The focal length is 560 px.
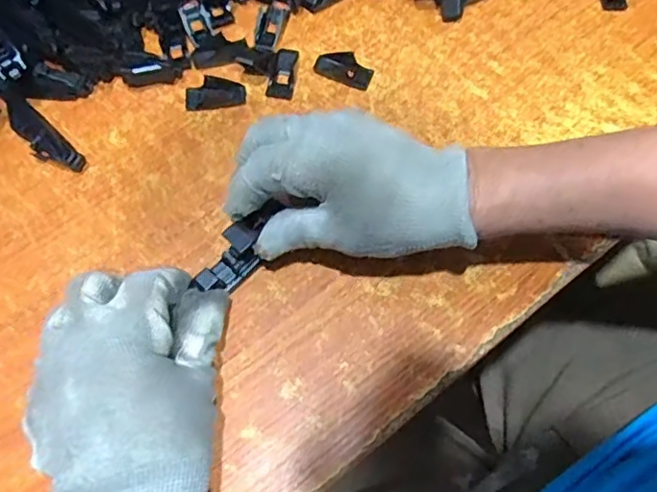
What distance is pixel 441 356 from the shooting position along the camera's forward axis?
1.055 feet

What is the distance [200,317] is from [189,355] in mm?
23

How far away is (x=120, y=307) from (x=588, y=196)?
0.240 m

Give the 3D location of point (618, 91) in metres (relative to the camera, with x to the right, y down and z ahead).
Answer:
(0.210, -0.112, 0.395)

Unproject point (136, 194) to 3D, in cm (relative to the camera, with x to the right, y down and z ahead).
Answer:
(-12.5, -3.4, 37.4)

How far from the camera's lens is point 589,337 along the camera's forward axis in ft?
1.524

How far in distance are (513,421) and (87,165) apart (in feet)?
1.319

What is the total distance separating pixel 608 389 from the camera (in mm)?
430

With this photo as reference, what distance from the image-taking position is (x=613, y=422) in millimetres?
403

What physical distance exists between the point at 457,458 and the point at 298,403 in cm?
20.6

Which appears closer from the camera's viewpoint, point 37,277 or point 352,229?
point 352,229

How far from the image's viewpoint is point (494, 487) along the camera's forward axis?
388 mm

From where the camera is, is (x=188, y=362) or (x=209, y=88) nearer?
(x=188, y=362)

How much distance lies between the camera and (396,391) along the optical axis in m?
0.315

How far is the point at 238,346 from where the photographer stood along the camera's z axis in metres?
0.330

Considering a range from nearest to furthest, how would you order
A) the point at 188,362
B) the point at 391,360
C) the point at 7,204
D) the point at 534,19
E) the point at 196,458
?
1. the point at 196,458
2. the point at 188,362
3. the point at 391,360
4. the point at 7,204
5. the point at 534,19

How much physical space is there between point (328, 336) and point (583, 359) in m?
0.251

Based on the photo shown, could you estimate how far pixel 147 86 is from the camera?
0.407 m

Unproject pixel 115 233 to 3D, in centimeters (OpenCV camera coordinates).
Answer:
(-13.3, -0.8, 36.2)

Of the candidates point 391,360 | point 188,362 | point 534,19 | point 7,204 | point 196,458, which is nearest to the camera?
point 196,458

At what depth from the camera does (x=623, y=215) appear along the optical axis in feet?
0.933

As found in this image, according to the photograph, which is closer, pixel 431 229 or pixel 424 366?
pixel 431 229

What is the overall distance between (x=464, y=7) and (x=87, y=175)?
0.304 meters
